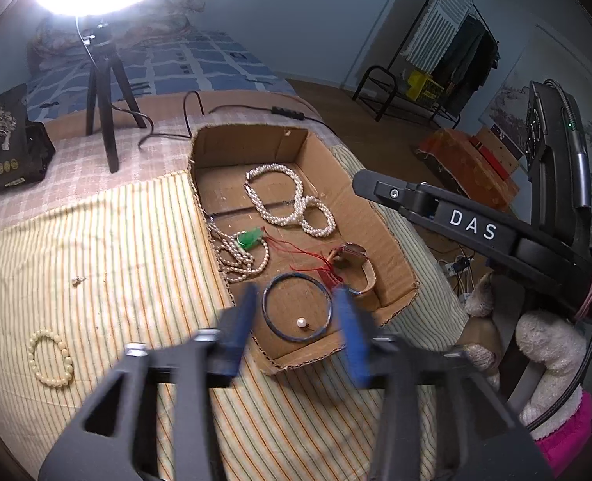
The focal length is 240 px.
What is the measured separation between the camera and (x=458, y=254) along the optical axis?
96.3 cm

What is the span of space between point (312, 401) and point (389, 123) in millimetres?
1946

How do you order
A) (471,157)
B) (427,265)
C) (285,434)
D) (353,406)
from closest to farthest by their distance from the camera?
(285,434)
(353,406)
(427,265)
(471,157)

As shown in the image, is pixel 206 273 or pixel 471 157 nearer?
pixel 206 273

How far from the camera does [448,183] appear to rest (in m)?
1.330

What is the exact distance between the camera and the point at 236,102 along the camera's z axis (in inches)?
16.78

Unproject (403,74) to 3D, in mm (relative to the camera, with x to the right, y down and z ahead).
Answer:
(1027, -1560, 1717)

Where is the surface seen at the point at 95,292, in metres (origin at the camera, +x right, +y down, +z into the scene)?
(-0.189, 0.052, 0.164)

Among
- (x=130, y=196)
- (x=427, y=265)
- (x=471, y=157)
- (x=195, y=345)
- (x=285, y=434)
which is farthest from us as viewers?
(x=471, y=157)

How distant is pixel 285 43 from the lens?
1.263 metres

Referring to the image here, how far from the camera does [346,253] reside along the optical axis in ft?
0.833

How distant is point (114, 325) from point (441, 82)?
2539mm

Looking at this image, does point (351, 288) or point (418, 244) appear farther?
point (418, 244)

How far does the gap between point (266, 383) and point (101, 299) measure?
0.555 ft

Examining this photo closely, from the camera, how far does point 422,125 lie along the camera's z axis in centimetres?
206.4

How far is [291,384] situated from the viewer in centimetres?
18.8

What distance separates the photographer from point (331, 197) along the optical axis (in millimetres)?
306

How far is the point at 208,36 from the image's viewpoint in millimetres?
821

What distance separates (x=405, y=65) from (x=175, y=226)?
8.251 ft

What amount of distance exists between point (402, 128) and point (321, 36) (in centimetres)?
99.3

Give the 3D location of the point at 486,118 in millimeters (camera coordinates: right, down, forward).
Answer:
(2378, -1471, 1989)

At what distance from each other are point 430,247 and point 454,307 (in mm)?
675

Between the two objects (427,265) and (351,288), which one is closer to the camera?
(351,288)
